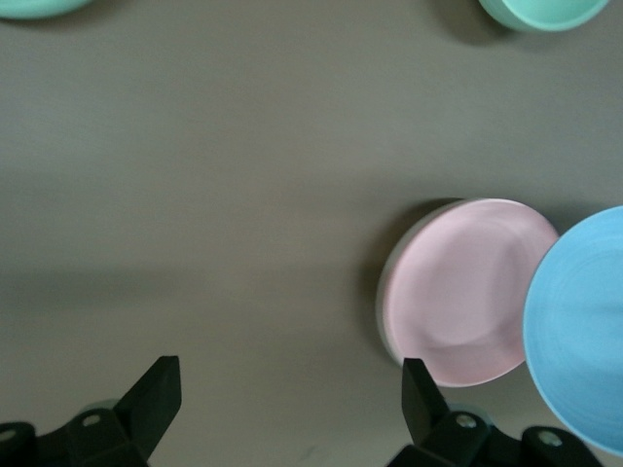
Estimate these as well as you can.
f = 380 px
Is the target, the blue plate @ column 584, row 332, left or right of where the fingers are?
Right.
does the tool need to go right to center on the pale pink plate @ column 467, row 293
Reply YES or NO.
YES.
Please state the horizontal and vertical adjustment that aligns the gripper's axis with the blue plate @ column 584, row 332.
29.0 cm to the right / 5.5 cm down.
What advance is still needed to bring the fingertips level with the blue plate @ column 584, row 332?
Approximately 21.9 cm.
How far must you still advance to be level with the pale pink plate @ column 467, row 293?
Approximately 21.9 cm.
